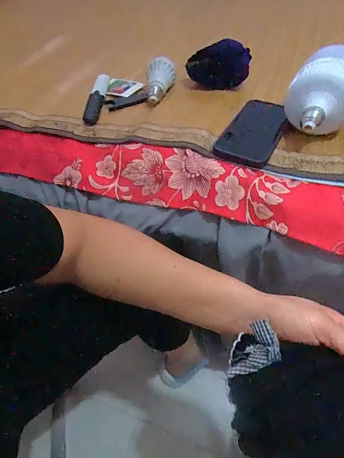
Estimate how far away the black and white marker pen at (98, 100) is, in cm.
53.6
